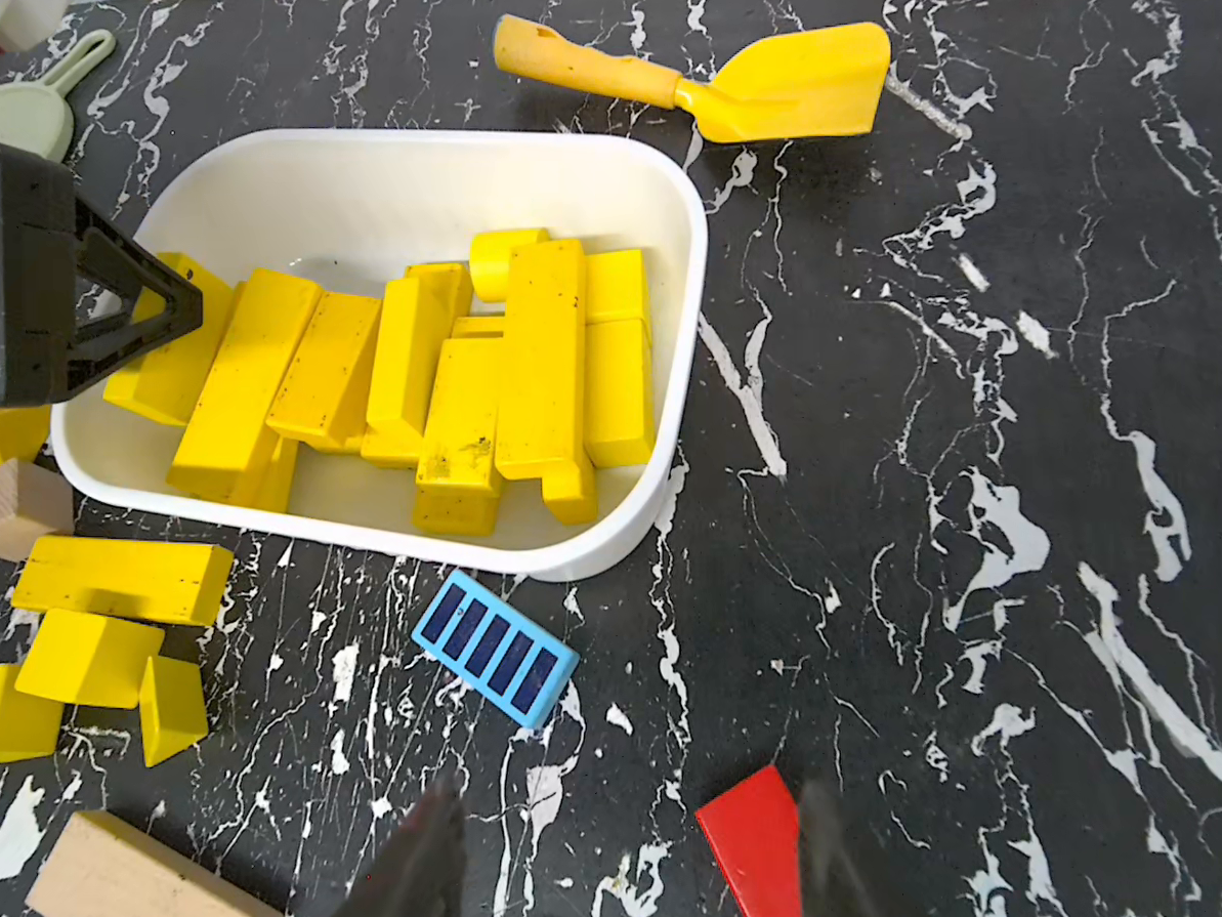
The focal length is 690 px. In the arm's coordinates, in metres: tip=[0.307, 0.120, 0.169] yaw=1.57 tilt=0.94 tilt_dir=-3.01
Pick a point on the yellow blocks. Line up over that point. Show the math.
Yellow blocks: at (423, 365)
Going straight down, the gripper lands at: (711, 804)
Error right in the picture ≈ -0.108 m
Error up in the picture ≈ 0.146 m
Picture right, in the arm's axes = (cos(yaw), sin(yaw)) = (cos(1.57), sin(1.57)) = (0.001, 1.000)
Picture up, in the arm's axes = (-sin(yaw), cos(yaw)) = (-1.000, 0.001)
Move = error right * picture right + error up * picture up = -0.108 * (0.001, 1.000) + 0.146 * (-1.000, 0.001) = (-0.146, -0.108) m
Goal = tip + move = (0.307, 0.120) + (-0.146, -0.108) = (0.161, 0.012) m
Distance to move = sqrt((-0.146)^2 + (-0.108)^2) = 0.182 m
Lined up before moving (within 0.02 m)? 0.182 >= 0.02, so no
